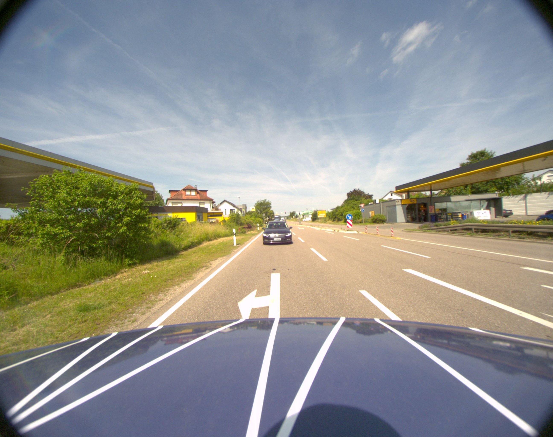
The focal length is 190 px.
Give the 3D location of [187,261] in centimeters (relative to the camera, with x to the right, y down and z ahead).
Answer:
(-397, 179, 857)

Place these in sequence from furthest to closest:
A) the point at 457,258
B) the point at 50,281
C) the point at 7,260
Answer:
the point at 457,258 > the point at 7,260 > the point at 50,281

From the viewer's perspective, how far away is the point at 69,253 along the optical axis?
592cm

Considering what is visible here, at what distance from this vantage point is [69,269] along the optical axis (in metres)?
5.62

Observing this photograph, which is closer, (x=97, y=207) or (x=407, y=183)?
(x=97, y=207)

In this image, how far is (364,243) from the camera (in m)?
12.1

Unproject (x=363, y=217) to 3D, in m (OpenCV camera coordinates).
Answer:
(17.16, -0.71, 38.94)

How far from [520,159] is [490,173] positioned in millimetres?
3390

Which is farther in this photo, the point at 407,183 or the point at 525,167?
the point at 407,183

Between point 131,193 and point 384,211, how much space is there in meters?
32.7

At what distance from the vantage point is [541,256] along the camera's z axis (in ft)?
23.6

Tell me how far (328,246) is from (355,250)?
168 cm

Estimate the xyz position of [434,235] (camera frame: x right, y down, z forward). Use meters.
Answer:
(12.02, 1.16, 14.88)

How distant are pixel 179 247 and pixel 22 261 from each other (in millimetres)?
5430

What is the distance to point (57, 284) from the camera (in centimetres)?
490

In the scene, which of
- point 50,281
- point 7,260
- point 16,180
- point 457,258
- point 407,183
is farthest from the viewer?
point 407,183

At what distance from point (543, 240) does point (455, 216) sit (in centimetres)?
2017

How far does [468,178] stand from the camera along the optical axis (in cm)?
1931

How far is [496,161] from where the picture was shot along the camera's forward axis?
15525 millimetres

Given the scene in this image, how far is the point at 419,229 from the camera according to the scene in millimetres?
18072

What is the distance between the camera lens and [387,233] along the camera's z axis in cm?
1827

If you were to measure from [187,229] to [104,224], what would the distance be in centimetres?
839

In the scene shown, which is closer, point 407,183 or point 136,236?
point 136,236
